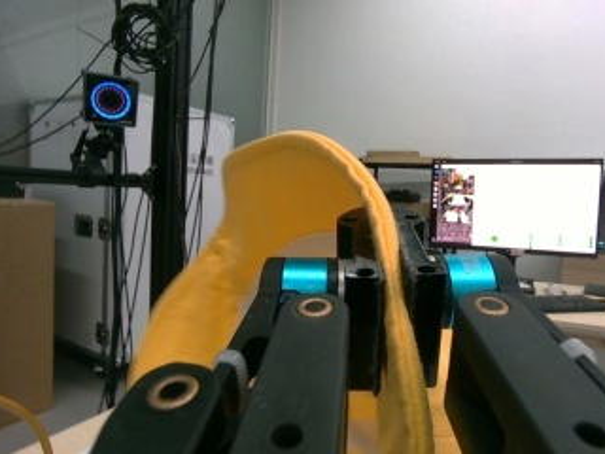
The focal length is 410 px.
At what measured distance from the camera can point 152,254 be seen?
4.612 feet

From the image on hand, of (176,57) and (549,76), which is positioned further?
(549,76)

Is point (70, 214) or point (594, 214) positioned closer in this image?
point (594, 214)

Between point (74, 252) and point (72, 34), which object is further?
point (72, 34)

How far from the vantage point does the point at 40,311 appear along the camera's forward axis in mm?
1763

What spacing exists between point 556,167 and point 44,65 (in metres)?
2.748

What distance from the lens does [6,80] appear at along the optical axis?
2.357 m

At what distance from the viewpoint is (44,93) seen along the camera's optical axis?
2504mm

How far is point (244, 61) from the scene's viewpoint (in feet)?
12.074

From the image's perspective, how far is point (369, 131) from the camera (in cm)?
343.6

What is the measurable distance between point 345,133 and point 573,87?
5.698 feet

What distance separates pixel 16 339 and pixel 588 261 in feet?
8.970

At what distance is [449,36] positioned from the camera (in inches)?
120.91

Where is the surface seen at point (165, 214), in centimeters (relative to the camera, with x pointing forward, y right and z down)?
(138.5, -44.6, -4.0)

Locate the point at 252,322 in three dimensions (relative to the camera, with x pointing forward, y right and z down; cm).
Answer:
(7.7, -0.9, 1.8)

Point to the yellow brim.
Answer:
[256, 235]

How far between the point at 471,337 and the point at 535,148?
3213 millimetres

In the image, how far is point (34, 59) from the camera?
2452 mm
